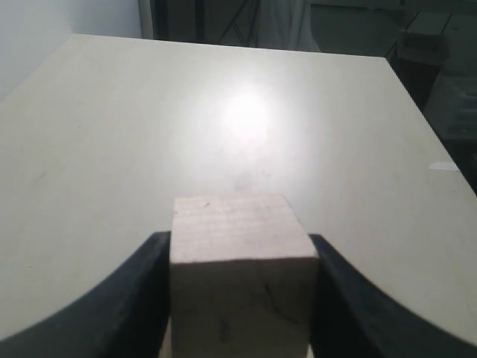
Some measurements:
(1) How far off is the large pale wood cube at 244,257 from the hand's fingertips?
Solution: 2.3 cm.
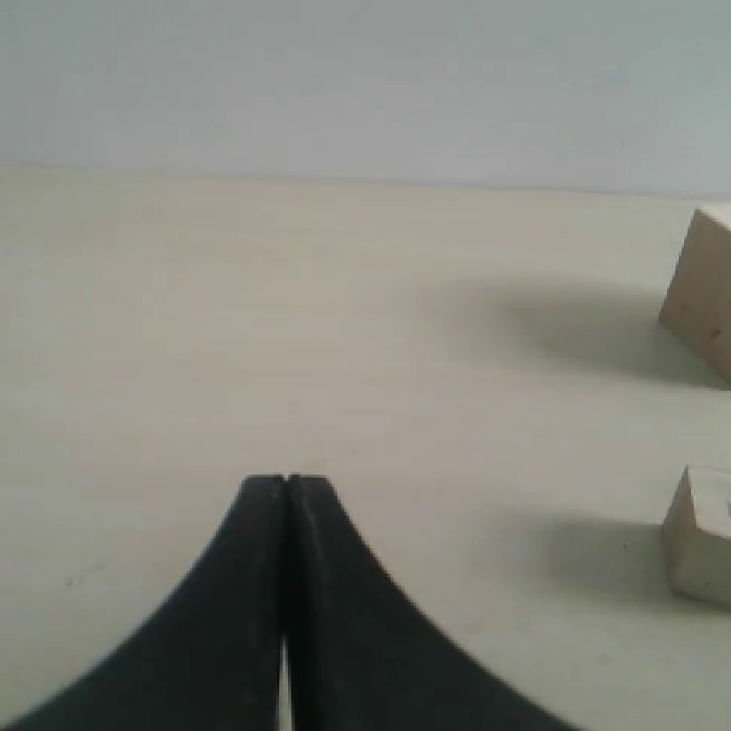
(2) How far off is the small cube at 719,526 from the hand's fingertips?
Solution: 25.6 cm.
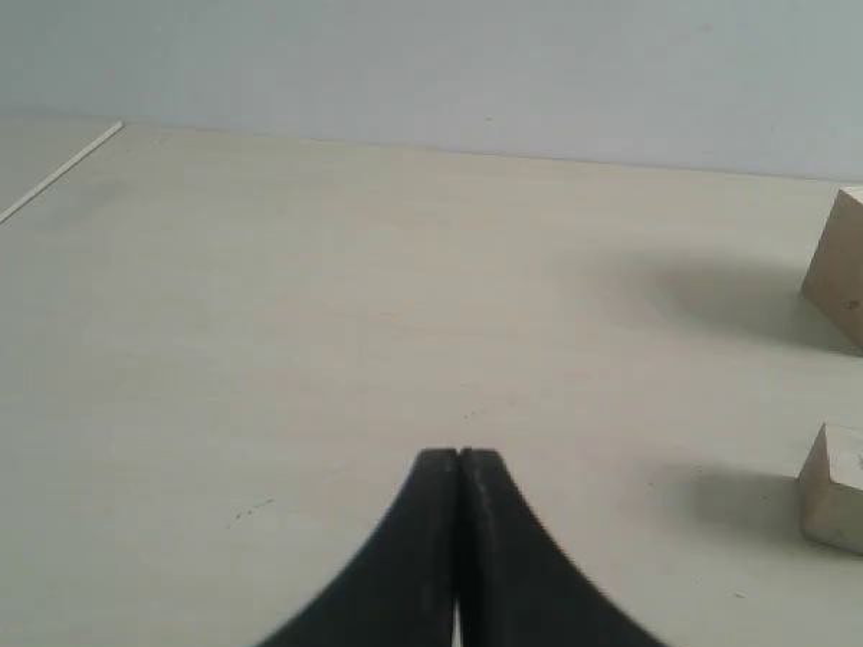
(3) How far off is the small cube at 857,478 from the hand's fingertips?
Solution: 25.5 cm.
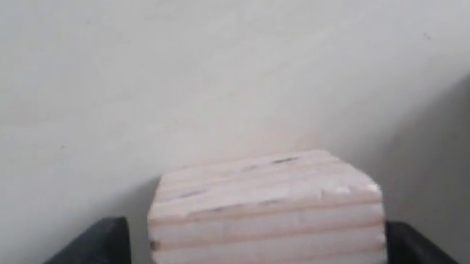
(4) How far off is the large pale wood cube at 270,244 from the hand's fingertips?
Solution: 2.0 cm.
